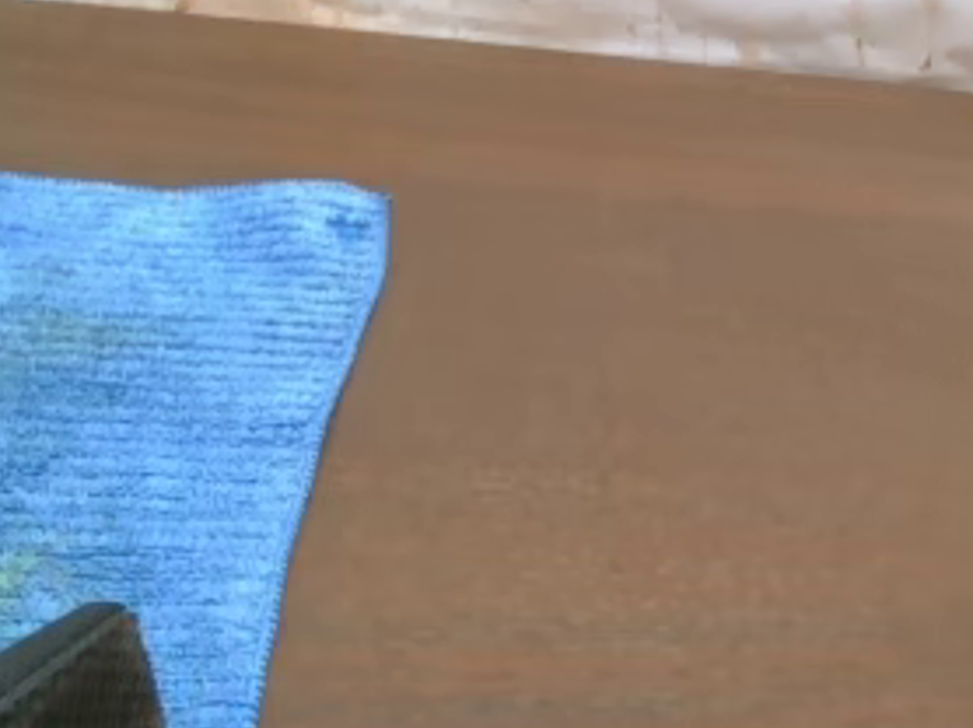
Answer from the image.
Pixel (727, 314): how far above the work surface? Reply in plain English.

It's 0.0 cm up.

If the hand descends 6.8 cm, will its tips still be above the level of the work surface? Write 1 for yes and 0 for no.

1

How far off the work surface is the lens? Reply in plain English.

It's 24.7 cm up.

